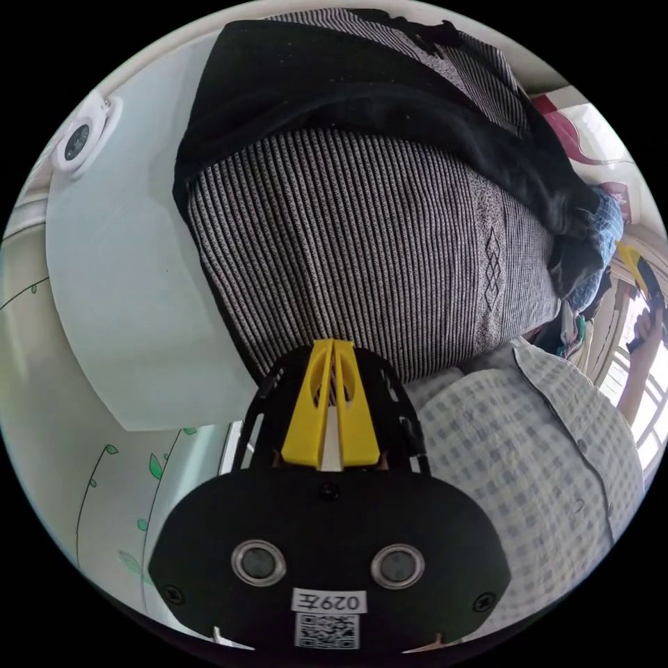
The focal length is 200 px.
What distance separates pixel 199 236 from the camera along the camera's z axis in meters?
0.123

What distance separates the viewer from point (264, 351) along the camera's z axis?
7.15 inches

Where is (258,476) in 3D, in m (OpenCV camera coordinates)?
(-0.024, 0.041, 0.047)

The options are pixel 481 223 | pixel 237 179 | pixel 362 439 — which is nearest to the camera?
pixel 362 439

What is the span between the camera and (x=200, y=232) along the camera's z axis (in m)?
0.121

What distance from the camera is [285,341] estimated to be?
18.1 centimetres

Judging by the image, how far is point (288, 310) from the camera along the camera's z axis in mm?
168

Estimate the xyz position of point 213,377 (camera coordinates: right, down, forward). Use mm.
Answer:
(-144, 43, 194)

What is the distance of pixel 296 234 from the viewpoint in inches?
5.53

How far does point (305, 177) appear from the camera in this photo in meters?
0.120

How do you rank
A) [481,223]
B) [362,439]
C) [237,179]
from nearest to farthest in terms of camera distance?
[362,439]
[237,179]
[481,223]

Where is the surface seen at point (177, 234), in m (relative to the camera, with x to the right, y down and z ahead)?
(-0.143, -0.092, 0.122)

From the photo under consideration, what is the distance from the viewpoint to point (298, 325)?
0.579ft

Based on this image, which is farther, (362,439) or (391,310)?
(391,310)

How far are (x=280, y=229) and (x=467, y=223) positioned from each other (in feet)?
0.606

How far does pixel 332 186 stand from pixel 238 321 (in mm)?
141

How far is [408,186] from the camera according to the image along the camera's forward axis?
0.437 feet

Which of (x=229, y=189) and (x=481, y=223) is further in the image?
(x=481, y=223)

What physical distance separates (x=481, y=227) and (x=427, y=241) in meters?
0.080

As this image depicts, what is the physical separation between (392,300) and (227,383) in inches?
7.88

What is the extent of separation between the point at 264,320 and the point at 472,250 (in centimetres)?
22.5

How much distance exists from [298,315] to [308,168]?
0.125m

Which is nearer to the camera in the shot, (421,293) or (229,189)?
(229,189)
